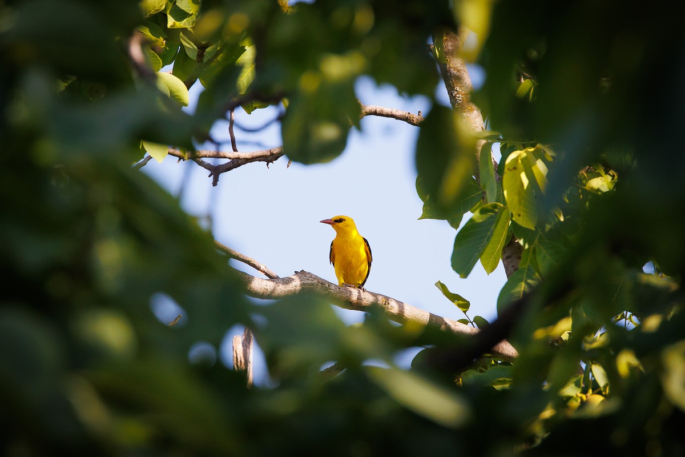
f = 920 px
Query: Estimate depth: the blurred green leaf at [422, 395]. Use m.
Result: 0.965 m
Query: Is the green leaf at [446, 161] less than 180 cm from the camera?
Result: Yes
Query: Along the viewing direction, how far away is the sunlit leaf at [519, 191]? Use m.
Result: 1.868 m
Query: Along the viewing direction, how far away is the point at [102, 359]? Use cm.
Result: 94.0 cm
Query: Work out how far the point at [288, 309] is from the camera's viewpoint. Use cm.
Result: 97.9 cm
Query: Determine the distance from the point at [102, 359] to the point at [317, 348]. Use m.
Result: 0.221 m
